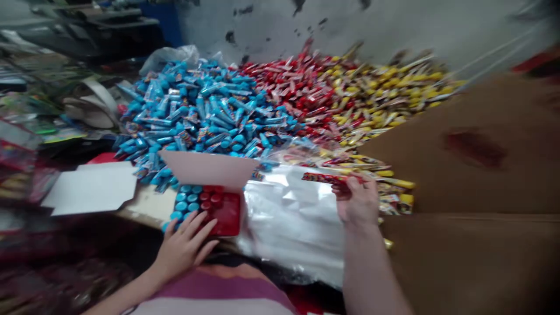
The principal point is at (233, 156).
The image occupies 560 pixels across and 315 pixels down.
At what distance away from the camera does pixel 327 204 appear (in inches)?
16.38

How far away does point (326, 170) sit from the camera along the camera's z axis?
49.1 cm

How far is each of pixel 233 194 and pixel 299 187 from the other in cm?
21.8

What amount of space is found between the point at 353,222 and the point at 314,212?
158 millimetres

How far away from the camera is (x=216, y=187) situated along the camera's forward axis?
0.37 metres

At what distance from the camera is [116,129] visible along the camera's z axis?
491 millimetres

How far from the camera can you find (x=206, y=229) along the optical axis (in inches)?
11.15

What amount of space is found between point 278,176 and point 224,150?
229 millimetres

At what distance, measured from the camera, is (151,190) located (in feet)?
1.48

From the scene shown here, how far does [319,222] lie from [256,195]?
19.9 centimetres

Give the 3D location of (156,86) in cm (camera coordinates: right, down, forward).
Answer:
(-27.1, -32.8, 47.9)

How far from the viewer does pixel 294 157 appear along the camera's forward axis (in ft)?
1.89

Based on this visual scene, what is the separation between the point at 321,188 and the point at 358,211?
199mm

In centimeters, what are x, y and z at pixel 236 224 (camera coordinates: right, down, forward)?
(0.8, 25.0, 38.7)

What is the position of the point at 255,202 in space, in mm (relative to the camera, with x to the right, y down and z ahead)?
(71, 188, 430)

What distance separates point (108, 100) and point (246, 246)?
70.7 centimetres

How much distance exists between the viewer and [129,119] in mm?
462

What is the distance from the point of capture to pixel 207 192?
1.192ft
